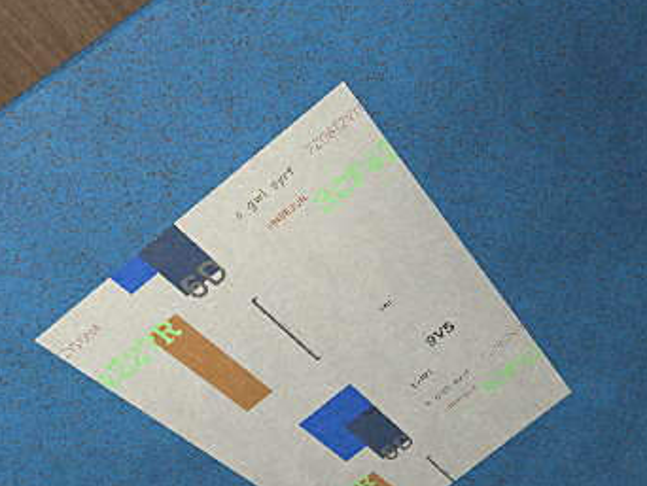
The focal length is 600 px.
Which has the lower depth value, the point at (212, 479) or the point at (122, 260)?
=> point at (122, 260)
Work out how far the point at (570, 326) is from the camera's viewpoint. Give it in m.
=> 0.411
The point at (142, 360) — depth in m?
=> 0.349
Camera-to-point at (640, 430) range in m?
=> 0.479
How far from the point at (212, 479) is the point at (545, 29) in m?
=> 0.341
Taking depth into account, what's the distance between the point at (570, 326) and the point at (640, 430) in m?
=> 0.153
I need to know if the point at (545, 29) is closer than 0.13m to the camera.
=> No
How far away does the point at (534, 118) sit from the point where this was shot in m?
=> 0.337
